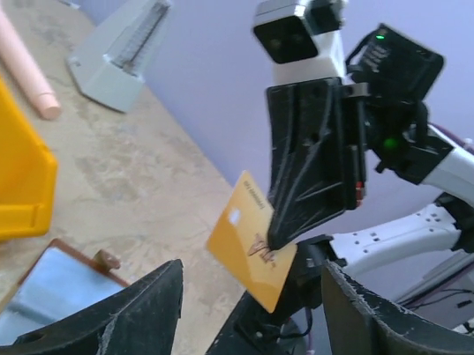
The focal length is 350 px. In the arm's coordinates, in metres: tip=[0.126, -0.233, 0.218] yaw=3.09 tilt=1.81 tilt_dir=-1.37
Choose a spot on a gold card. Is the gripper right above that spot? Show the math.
Gold card: pixel (237, 242)
Going straight down, the gripper lands: below the image
Offset right in the image: about 0.004 m
Offset up in the image: about 0.041 m
Image right, in the arm's axes = (cos(yaw), sin(yaw)) = (cos(3.09), sin(3.09)) = (-0.999, 0.052)
Image up, in the arm's axes = (-sin(yaw), cos(yaw)) = (-0.052, -0.999)
Move = offset right * image right + offset up * image up = 0.004 * (-0.999, 0.052) + 0.041 * (-0.052, -0.999) = (-0.006, -0.041) m
Goal = tip + move = (0.126, -0.233) + (-0.006, -0.041) = (0.120, -0.274) m
Distance to move = sqrt((-0.006)^2 + (-0.041)^2) = 0.041 m
Lined up (within 0.02 m)? 0.041 >= 0.02, so no
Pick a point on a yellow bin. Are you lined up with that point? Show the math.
Yellow bin: pixel (19, 166)
Going straight down, the gripper lands: below the image
Offset right in the image: about -0.135 m
Offset up in the image: about 0.168 m
Image right, in the arm's axes = (cos(yaw), sin(yaw)) = (cos(3.09), sin(3.09)) = (-0.999, 0.052)
Image up, in the arm's axes = (-sin(yaw), cos(yaw)) = (-0.052, -0.999)
Move = offset right * image right + offset up * image up = -0.135 * (-0.999, 0.052) + 0.168 * (-0.052, -0.999) = (0.126, -0.175) m
Goal = tip + move = (0.126, -0.233) + (0.126, -0.175) = (0.252, -0.408) m
Distance to move = sqrt(0.126^2 + (-0.175)^2) = 0.216 m
Lined up (within 0.02 m)? 0.216 >= 0.02, so no
